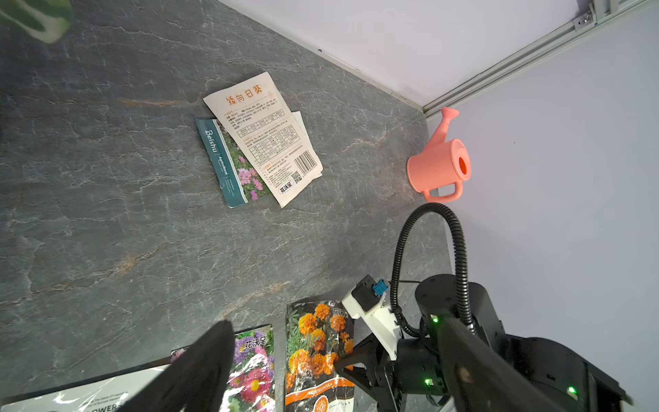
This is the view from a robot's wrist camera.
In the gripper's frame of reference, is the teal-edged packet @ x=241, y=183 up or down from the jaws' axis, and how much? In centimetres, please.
down: 3.3
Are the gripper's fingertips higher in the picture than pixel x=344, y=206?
no
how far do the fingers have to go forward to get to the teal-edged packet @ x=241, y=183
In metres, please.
0.232
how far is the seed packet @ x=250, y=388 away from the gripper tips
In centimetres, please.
26.5
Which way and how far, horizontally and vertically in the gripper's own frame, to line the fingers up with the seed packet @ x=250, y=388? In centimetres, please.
left: 9.9, down: 22.7
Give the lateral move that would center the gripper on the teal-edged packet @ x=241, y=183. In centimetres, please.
left: 12.4
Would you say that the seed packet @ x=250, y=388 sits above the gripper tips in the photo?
no
